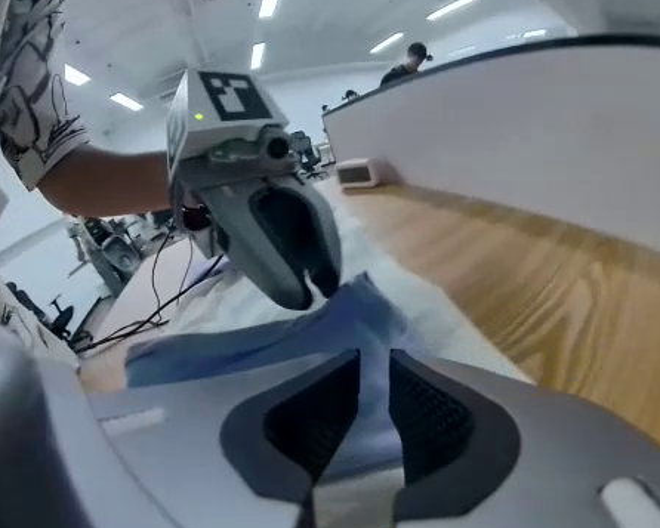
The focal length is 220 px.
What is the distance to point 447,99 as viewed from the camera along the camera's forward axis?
28.5 centimetres

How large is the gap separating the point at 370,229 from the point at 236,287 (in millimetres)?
221

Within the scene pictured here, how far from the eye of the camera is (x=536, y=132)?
18.3 centimetres

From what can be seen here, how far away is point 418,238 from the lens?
11.52 inches

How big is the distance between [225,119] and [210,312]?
0.217 metres

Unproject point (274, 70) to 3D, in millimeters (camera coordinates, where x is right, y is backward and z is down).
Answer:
(-1501, -4160, -4382)

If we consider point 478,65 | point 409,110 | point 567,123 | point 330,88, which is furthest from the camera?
point 330,88

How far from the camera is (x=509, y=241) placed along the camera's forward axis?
0.707 feet

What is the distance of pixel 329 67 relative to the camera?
4.235 metres

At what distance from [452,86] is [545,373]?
0.406 meters

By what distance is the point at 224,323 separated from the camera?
0.241m

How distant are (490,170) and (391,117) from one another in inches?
10.71

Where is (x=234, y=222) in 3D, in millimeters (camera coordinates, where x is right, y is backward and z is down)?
(-62, -142, -26)

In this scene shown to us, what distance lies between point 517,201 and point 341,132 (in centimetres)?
61.7

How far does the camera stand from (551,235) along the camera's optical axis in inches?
7.50

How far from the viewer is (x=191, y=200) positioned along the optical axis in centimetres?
16.3

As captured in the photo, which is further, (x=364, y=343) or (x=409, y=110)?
(x=409, y=110)

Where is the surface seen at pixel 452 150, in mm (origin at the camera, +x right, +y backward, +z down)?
(215, -333, -207)

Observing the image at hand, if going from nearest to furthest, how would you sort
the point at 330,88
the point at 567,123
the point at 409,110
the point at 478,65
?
1. the point at 567,123
2. the point at 478,65
3. the point at 409,110
4. the point at 330,88

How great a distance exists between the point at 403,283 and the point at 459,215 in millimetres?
198

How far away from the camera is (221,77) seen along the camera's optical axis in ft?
0.484

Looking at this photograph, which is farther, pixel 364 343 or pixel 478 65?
pixel 478 65

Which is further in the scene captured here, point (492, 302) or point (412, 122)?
point (412, 122)
